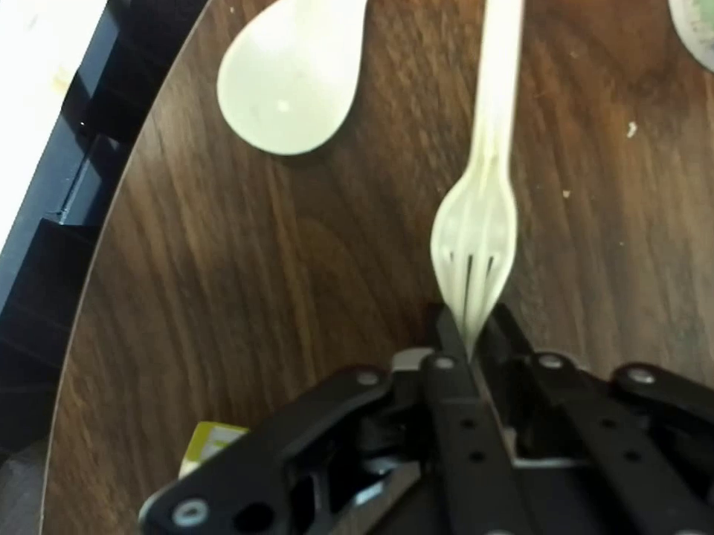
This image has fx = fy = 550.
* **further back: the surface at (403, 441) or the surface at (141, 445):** surface at (141, 445)
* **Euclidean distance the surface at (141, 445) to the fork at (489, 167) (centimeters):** 13.7
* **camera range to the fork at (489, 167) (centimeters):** 16.7
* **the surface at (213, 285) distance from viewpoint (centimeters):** 16.9
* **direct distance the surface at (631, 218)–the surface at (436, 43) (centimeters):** 8.9
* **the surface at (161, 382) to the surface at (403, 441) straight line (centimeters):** 8.4
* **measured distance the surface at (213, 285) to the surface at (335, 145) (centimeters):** 5.7
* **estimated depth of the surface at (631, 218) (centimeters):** 18.4
